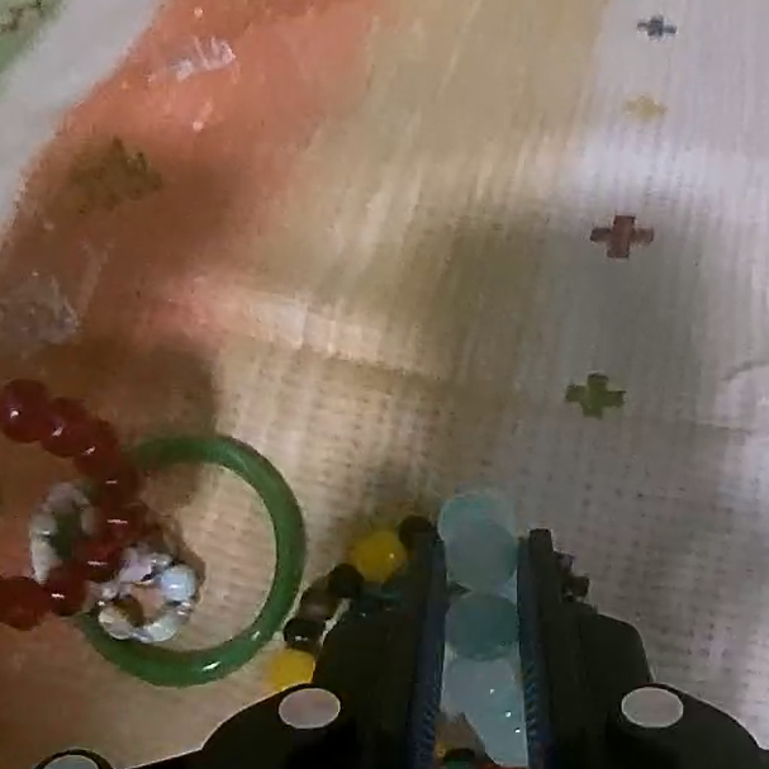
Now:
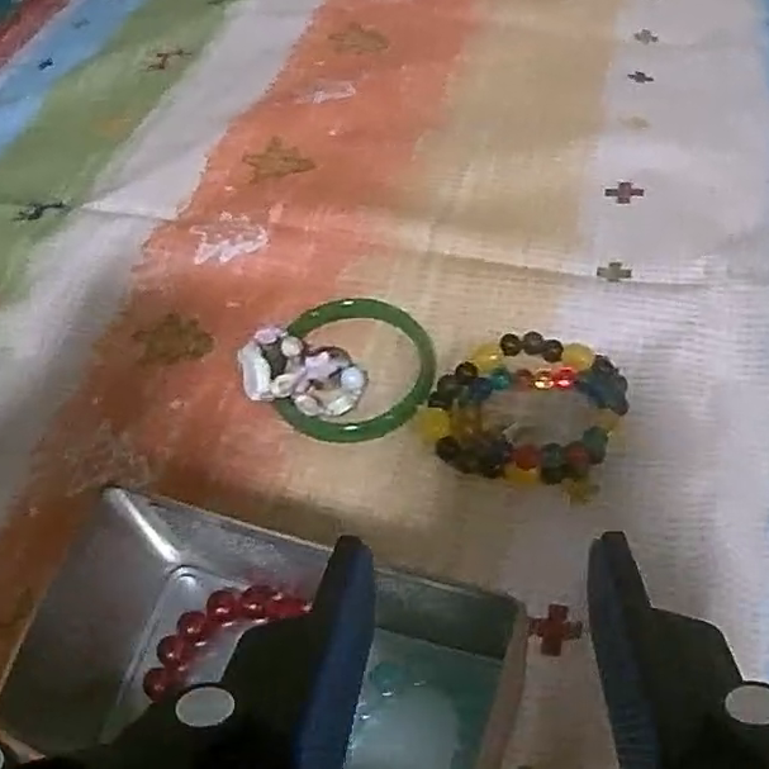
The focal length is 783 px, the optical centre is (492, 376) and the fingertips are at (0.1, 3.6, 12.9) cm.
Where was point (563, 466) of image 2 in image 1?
[487, 756]
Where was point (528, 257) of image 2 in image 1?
[458, 361]
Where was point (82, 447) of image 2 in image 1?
out of view
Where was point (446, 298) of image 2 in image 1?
[325, 436]
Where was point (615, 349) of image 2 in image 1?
[584, 545]
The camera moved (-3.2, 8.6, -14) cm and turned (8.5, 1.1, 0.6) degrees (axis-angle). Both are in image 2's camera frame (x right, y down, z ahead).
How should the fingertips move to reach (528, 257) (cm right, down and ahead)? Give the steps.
In image 1: (458, 361)
Lens distortion: small
With the camera's turn undone = (458, 361) rotated by (-8.5, -1.1, -0.6) degrees = (443, 478)
Shift in y = 478 - 257 = 221 px
Pixels from centre = 478 - 376 = 102 px
Depth = (focal length * move down - pixels from centre * move ahead) / shift = (783 * 8.6 - 102 * (-14)) / 221 = (6733.8 - (-1428)) / 221 = 8161.8 / 221 = 36.9 cm
Right of the camera = (x - centre x) * depth / focal length = (528 - 492) * 36.9 / 783 = 1.7 cm
Down from the camera = (y - centre y) * depth / focal length = (257 - 376) * 36.9 / 783 = -5.6 cm
Offset = (right, down, depth) - fingertips = (1.7, -5.6, 36.9) - (0.1, 3.6, 12.9) = (1.6, -9.2, 24.0) cm
Between the fingers? no
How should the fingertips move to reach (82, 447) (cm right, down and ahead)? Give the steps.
In image 1: out of view, so can't triangulate
Estimated depth: about 30.2 cm
Right of the camera: about -17.6 cm
Down from the camera: about 3.1 cm
Offset = (right, down, depth) - fingertips = (-17.6, 3.1, 30.2) - (0.1, 3.6, 12.9) = (-17.7, -0.5, 17.3) cm
Between the fingers? no
